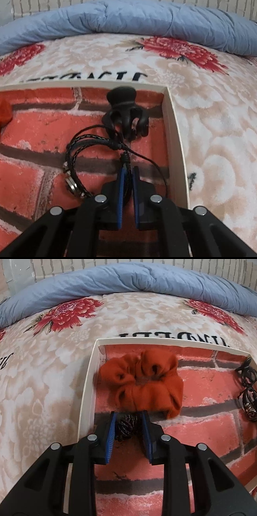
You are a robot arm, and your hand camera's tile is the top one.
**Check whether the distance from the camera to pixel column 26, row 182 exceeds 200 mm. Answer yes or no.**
no

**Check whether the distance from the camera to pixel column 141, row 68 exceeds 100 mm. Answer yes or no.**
yes

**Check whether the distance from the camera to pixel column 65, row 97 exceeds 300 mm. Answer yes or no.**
no

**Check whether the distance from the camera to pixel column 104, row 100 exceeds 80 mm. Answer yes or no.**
yes

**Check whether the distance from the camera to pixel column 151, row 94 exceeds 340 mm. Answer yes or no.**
no

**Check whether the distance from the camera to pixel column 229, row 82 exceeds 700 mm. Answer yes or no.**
no

